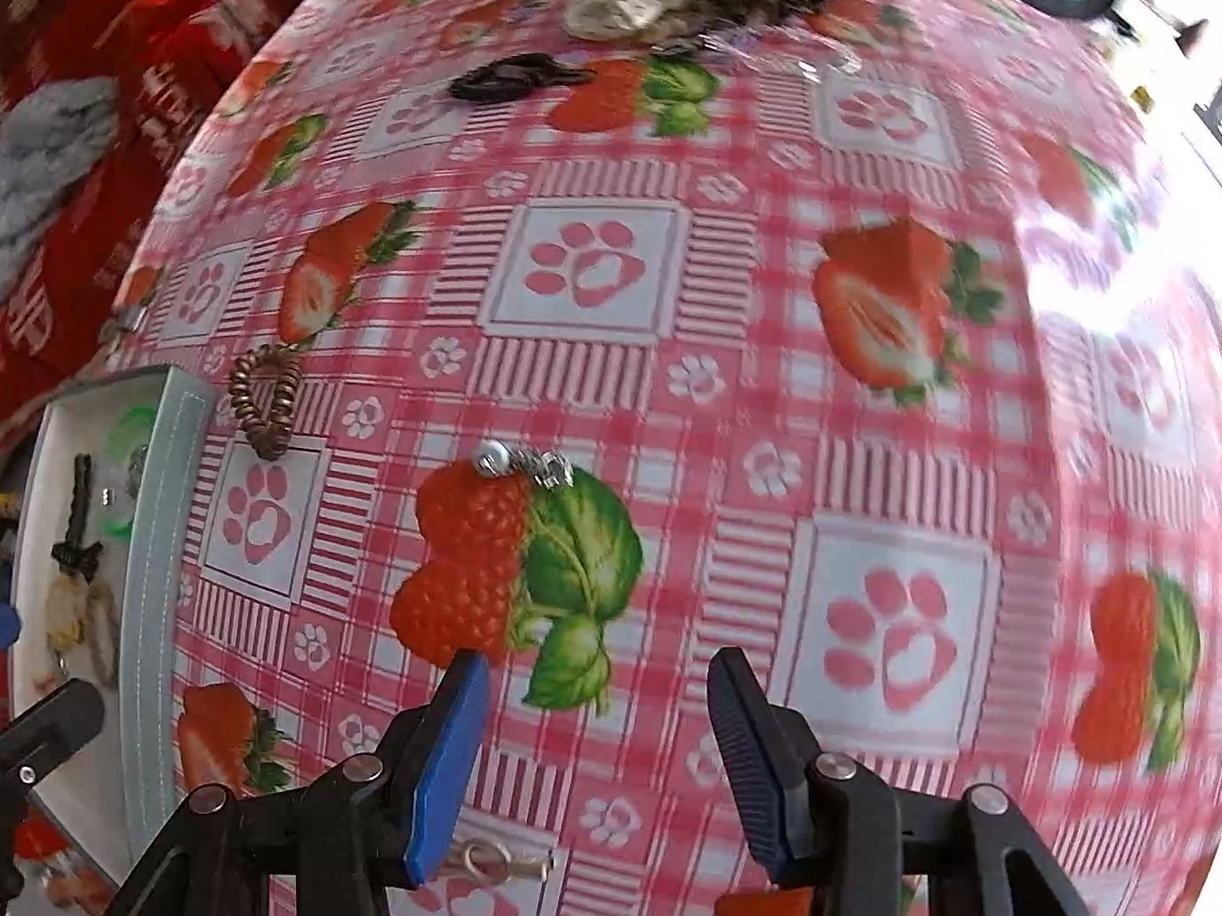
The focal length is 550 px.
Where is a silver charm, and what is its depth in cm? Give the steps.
Position in the image: (521, 461)
Edge pixels: (474, 454), (573, 475)
Apparent size = √((573 - 474)² + (475 - 454)²) = 101 px
True size ≈ 3.5 cm
Depth = focal length · true size / apparent size = 550 · 3.5 / 101 = 19.1 cm
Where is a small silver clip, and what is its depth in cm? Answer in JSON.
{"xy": [490, 861], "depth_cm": 16.5}
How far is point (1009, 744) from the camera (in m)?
0.135
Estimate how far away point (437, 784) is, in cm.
7.8
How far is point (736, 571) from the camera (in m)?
0.167
